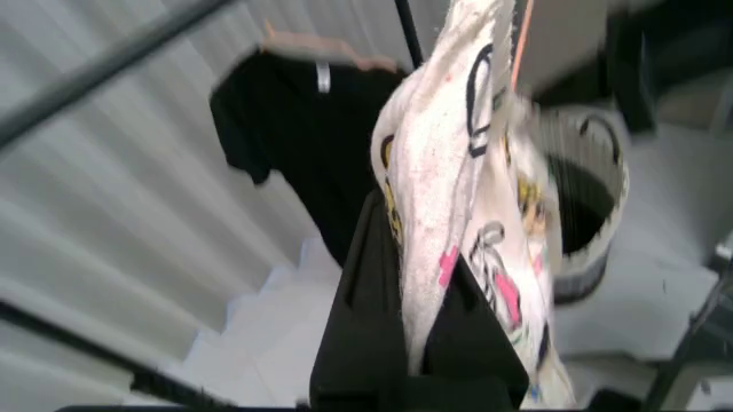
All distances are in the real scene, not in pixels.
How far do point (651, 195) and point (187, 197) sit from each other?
1.590m

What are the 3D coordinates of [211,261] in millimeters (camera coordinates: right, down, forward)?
(-594, 204, 1435)

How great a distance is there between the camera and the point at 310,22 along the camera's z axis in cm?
121.7

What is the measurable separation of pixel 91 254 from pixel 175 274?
30.7 centimetres

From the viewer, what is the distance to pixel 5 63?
2.702 ft

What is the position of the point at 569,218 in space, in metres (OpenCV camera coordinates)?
(0.647, 0.028, 1.157)

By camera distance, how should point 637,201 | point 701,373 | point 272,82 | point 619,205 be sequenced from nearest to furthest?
point 701,373 < point 272,82 < point 619,205 < point 637,201

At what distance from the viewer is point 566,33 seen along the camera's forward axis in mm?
1496

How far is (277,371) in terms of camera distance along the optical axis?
4.383ft

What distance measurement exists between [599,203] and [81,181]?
146.4 centimetres

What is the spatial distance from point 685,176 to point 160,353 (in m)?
2.031

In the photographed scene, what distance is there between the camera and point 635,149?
1369mm

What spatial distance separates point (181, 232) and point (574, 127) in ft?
4.213

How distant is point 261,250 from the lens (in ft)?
5.121

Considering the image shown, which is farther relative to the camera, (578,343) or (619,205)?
(578,343)

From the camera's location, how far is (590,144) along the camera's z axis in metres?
0.942

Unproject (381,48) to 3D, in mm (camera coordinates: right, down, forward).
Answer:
(70, -634, 1453)

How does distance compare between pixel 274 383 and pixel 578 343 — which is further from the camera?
pixel 274 383

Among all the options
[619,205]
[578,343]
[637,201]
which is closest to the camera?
[619,205]

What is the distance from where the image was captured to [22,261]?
1037mm

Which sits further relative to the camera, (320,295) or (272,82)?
(320,295)

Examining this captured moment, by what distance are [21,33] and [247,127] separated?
67.1 centimetres

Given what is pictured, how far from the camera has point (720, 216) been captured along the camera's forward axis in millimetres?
1137
